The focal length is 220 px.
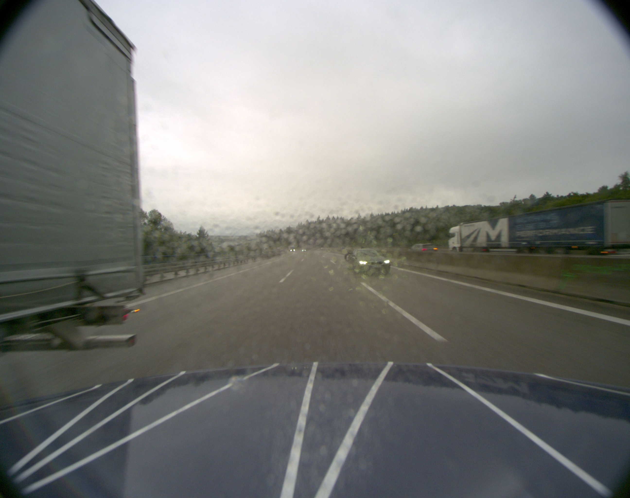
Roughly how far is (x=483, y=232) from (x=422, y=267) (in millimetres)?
15925

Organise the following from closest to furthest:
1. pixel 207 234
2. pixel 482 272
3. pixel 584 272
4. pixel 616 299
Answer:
1. pixel 616 299
2. pixel 584 272
3. pixel 482 272
4. pixel 207 234

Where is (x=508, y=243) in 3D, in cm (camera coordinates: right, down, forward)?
(1818, -72, 2089)

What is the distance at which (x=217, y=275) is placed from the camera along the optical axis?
1559 centimetres

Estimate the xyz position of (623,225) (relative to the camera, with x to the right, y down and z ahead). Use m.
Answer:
(18.22, -1.55, 13.10)

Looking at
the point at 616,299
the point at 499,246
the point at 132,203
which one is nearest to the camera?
the point at 132,203

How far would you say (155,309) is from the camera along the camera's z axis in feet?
21.9

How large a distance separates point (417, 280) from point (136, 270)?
10.6 meters

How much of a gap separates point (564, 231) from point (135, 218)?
80.6 ft

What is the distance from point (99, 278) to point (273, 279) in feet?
34.4

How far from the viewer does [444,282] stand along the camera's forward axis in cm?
957

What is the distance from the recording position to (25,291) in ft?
5.17

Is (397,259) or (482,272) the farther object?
(397,259)

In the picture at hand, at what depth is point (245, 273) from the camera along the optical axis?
53.9 feet

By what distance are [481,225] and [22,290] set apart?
1210 inches

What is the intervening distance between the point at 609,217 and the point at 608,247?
1.86 meters

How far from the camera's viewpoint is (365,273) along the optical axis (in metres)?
13.8

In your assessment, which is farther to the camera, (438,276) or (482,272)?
(438,276)

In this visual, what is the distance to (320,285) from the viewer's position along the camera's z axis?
10.1m

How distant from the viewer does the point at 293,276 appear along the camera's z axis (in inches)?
529

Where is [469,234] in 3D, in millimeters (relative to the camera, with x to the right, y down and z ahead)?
(18219, -2030, 26290)

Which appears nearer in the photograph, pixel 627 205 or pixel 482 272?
pixel 482 272

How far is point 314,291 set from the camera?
8.68m
